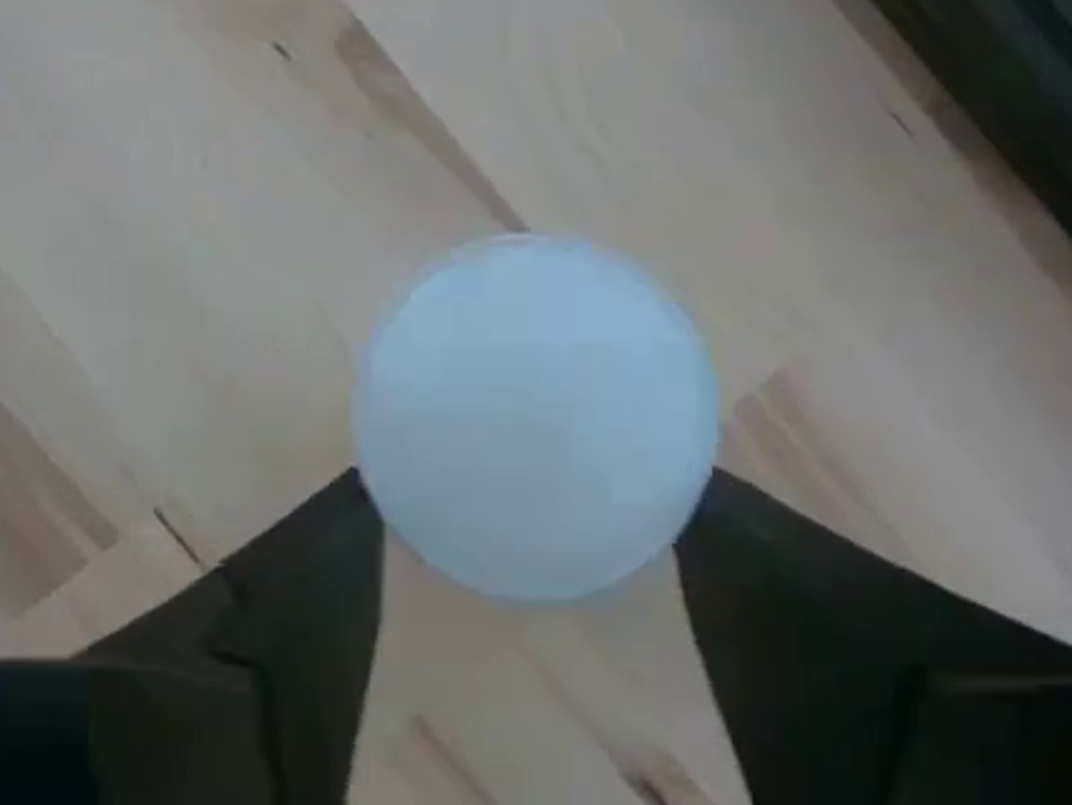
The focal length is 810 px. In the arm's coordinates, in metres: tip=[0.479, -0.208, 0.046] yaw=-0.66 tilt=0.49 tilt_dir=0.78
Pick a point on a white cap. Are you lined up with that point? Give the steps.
White cap: pixel (537, 386)
Spot straight below the gripper: (532, 493)
Offset right in the picture ~ -0.003 m
Offset up in the picture ~ 0.013 m
Picture right, in the arm's axes = (cos(yaw), sin(yaw)) = (cos(-0.66), sin(-0.66)) = (0.790, -0.613)
Picture up, in the arm's axes = (-sin(yaw), cos(yaw)) = (0.613, 0.790)
Move = offset right * picture right + offset up * picture up = -0.003 * (0.790, -0.613) + 0.013 * (0.613, 0.790) = (0.006, 0.012) m
Target = tip + move = (0.479, -0.208) + (0.006, 0.012) = (0.485, -0.196) m
Distance to move = sqrt(0.006**2 + 0.012**2) = 0.013 m
Lined up (within 0.02 m)? 0.013 < 0.02, so yes
